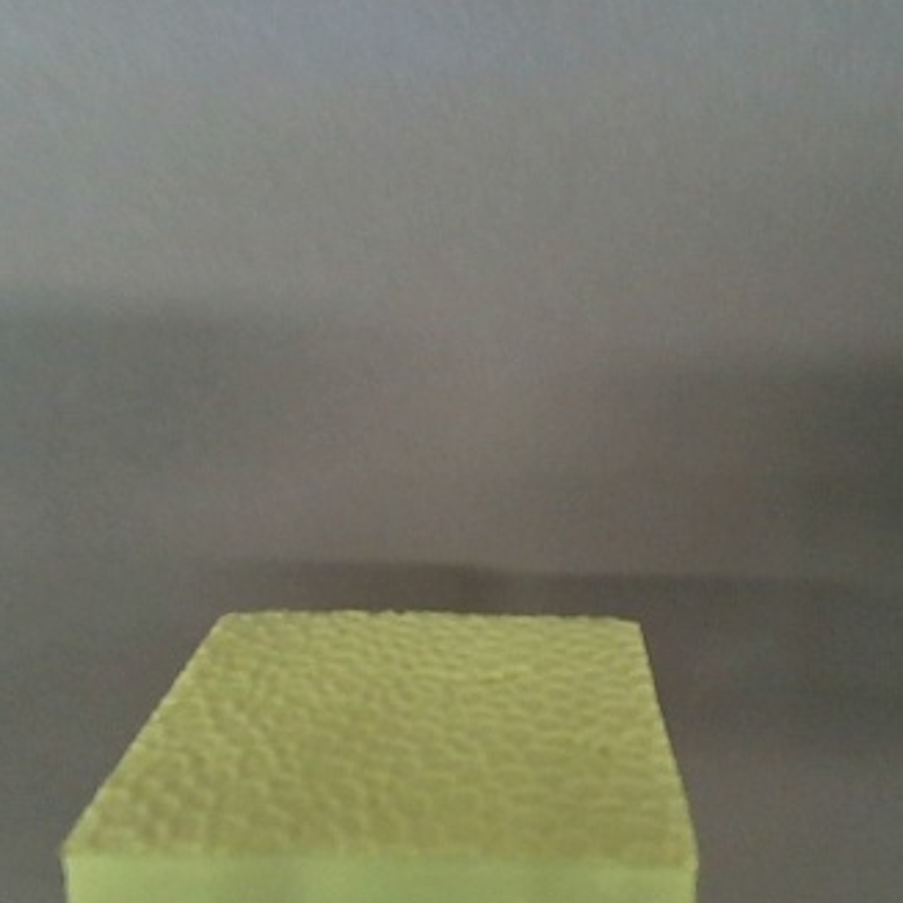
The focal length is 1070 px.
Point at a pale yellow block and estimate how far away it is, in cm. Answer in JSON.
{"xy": [401, 821], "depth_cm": 10.1}
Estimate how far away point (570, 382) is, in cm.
19.3
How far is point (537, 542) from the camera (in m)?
0.20
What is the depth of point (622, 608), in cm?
20.9
